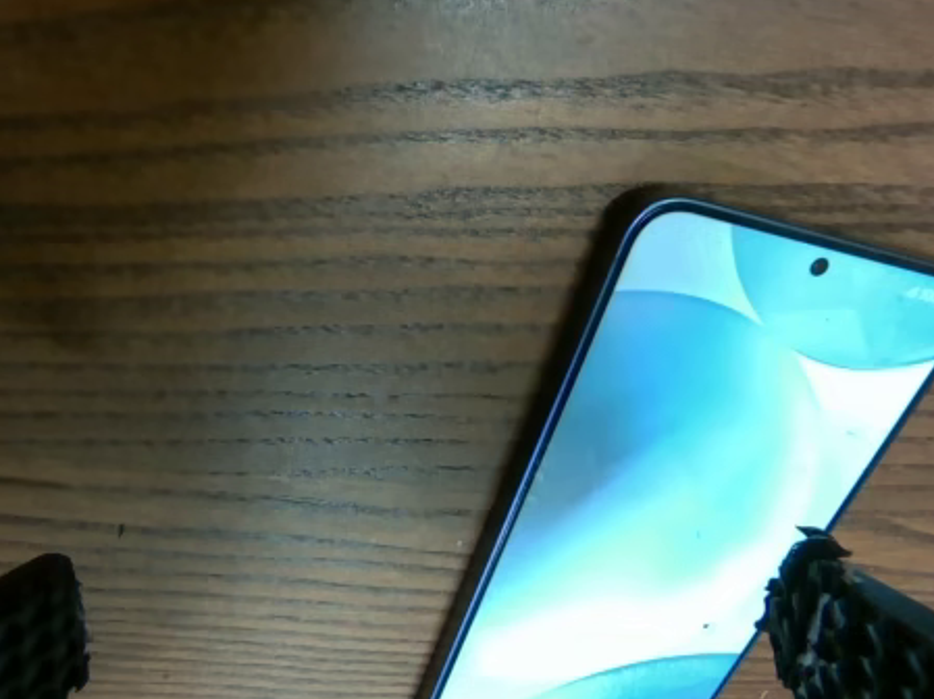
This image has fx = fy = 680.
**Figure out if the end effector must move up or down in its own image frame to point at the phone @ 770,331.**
Up.

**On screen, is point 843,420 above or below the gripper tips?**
Above.

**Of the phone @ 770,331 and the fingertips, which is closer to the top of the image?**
The phone @ 770,331.

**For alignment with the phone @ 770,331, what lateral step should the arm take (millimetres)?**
67 mm right.

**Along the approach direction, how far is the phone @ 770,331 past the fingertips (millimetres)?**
42 mm.

